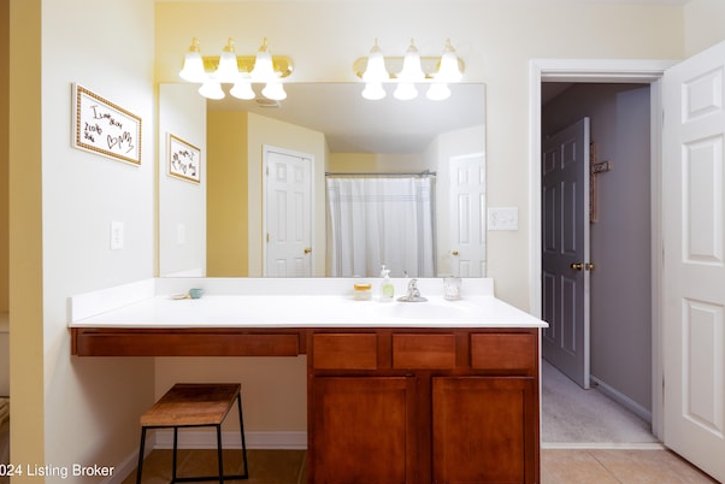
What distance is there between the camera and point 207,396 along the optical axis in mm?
1591

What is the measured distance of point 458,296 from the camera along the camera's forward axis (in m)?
1.92

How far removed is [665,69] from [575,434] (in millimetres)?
2075

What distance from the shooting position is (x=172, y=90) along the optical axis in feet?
6.57

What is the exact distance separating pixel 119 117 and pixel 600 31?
8.14 ft

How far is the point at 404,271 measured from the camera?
79.4 inches

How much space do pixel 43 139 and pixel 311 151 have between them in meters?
1.13

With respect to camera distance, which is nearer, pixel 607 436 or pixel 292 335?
pixel 292 335

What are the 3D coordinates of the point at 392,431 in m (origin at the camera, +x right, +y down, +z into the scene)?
(0.11, 0.73, 1.43)

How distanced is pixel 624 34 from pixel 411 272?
1732mm

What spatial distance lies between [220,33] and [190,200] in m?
0.92

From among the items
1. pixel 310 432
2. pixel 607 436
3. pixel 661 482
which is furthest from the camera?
pixel 607 436

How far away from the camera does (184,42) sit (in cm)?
200

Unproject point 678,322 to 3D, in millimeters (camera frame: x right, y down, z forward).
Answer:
(1611, 407, 1880)

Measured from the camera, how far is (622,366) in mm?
2520

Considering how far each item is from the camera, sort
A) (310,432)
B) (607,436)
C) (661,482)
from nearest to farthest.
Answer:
(310,432) < (661,482) < (607,436)

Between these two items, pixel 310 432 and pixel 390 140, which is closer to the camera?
pixel 310 432

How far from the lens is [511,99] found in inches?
77.9

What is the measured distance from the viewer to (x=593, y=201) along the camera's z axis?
278 centimetres

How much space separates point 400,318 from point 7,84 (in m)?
2.30

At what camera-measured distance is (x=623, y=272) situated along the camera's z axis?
2.50m

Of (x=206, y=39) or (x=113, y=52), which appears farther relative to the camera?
(x=206, y=39)

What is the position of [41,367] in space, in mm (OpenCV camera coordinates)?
(-1153, 452, 1338)
